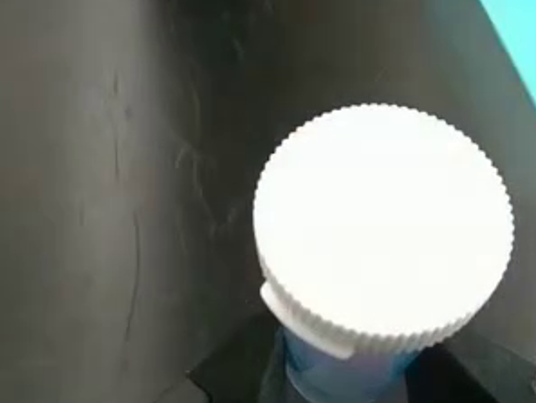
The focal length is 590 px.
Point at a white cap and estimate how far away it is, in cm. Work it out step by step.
Pixel: (381, 196)
Edges: (257, 240), (510, 216)
Size in the image = sqrt((510 - 257)**2 + (240 - 216)**2) = 254 px
True size ~ 2.4 cm
Distance = focal length * true size / size in the image = 590 * 2.4 / 254 = 5.6 cm
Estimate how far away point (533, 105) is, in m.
0.34
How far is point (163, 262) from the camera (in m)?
0.25
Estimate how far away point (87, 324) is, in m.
0.23
